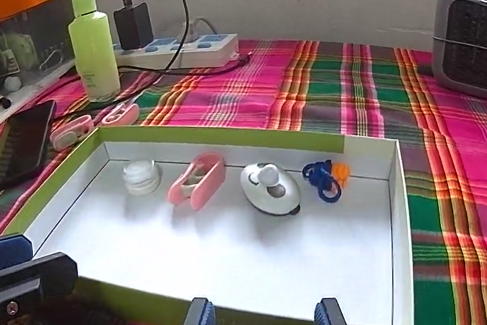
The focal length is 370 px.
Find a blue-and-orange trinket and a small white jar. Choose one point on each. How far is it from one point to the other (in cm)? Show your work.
Blue-and-orange trinket: pixel (326, 175), depth: about 23.6 cm
Small white jar: pixel (141, 175), depth: about 25.8 cm
Gap across the image: about 13.0 cm
Depth gap = 25.8 - 23.6 = 2.2 cm
Straight-line distance = sqrt(gap across the image^2 + depth gap^2) = sqrt(13.0^2 + 2.2^2) = 13.2 cm
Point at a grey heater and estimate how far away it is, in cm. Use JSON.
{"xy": [485, 45], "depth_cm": 32.0}
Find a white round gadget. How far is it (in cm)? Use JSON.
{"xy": [271, 188], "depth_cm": 23.5}
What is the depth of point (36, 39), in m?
0.511
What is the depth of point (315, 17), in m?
0.558
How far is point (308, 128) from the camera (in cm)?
32.4
